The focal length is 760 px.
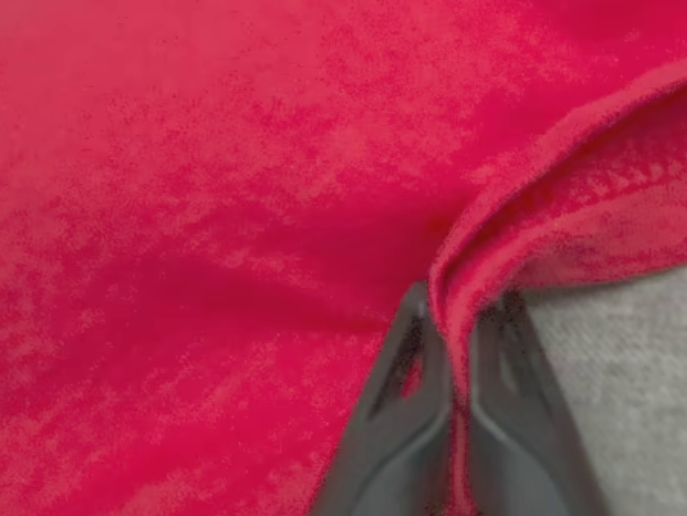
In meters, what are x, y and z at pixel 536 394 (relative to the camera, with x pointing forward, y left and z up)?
(0.077, -0.020, -0.014)

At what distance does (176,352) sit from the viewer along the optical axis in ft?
0.33

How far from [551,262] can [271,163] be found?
37mm

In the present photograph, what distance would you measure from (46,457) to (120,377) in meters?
0.01

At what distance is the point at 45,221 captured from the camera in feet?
0.33

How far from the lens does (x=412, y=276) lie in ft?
0.32

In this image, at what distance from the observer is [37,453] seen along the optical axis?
102mm

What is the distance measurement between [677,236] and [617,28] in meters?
0.03

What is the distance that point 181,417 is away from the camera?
0.326 ft

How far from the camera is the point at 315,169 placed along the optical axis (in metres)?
0.10

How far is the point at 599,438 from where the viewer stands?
3.25 inches

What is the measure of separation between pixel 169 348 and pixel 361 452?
37mm

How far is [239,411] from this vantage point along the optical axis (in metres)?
0.10

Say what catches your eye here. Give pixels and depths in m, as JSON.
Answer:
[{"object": "red cloth", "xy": [81, 126], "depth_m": 0.104}]

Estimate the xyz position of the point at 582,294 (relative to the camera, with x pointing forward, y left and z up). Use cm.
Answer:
(9.3, -3.0, -0.5)
